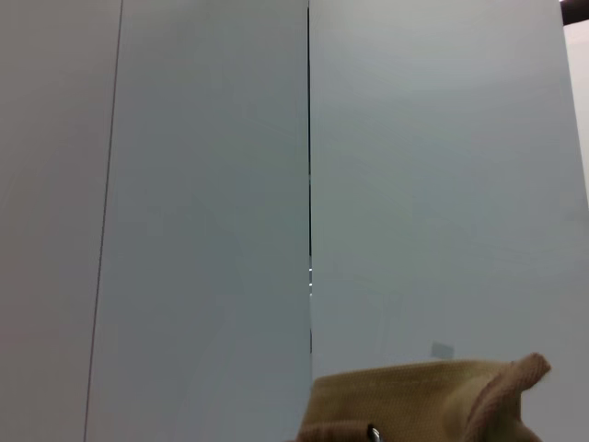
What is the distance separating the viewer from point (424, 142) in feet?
2.91

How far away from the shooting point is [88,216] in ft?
1.89

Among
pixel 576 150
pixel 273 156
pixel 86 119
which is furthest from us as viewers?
pixel 273 156

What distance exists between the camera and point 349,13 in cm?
100.7

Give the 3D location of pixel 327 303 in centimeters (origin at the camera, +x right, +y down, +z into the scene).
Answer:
(6.3, 12.9, 90.4)

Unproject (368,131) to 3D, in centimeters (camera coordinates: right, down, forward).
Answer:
(13.4, -15.4, 93.8)

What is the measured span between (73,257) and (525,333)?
1.907ft

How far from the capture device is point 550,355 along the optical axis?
742 mm

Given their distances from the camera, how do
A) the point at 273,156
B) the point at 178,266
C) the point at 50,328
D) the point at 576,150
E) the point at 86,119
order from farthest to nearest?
the point at 273,156
the point at 576,150
the point at 178,266
the point at 86,119
the point at 50,328

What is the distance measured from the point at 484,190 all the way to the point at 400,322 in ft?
0.76

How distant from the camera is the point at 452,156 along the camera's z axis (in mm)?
861

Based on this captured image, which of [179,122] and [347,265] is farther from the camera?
[347,265]

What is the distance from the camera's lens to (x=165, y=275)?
0.66m

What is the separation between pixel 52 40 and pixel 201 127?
0.23 m

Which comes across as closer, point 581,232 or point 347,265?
point 581,232

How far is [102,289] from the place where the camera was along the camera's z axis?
0.58 meters

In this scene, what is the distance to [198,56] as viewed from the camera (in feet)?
2.52

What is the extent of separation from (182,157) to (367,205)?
333 mm

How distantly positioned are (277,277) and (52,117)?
40.8 cm

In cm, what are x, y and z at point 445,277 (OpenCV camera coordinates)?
(23.1, 8.0, 82.6)

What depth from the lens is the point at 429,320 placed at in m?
0.82

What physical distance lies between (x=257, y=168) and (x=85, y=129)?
308mm

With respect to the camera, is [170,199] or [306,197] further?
[306,197]
